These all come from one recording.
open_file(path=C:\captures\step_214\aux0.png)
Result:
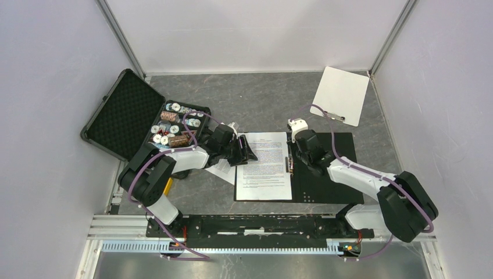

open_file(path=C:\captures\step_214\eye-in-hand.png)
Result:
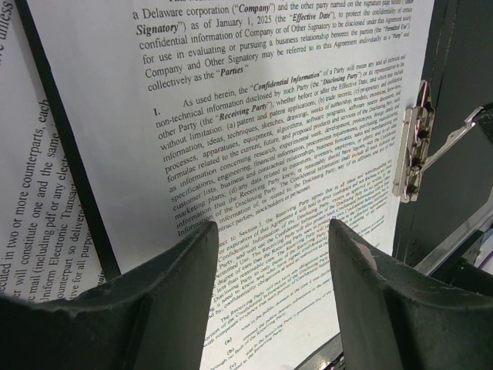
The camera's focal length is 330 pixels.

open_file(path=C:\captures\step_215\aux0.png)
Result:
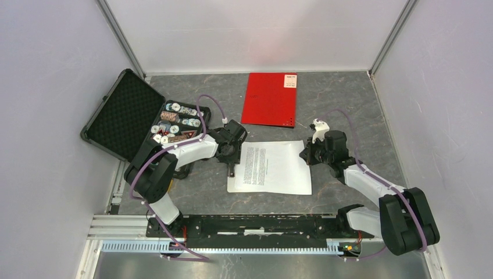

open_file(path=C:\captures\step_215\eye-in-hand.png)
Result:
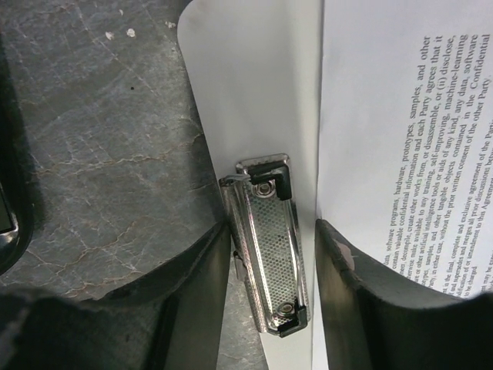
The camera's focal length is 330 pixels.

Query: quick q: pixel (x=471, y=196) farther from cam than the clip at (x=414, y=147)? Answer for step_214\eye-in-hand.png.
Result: Yes.
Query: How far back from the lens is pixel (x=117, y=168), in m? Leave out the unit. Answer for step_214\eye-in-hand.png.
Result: 0.119
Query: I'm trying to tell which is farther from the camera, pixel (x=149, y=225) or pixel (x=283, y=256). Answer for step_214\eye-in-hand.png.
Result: pixel (x=283, y=256)
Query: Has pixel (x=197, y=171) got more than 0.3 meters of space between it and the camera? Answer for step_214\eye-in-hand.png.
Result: No.
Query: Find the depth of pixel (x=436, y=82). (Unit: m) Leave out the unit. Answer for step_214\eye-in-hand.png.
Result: 0.236
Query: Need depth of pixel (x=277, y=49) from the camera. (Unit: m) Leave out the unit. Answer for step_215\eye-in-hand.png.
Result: 0.115
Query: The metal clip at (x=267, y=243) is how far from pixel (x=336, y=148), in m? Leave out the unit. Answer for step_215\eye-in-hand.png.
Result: 0.050
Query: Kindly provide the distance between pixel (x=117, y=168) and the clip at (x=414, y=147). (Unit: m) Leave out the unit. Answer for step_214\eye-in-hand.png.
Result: 0.204
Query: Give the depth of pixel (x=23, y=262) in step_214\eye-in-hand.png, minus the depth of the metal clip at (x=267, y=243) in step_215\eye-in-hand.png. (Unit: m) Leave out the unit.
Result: -0.032
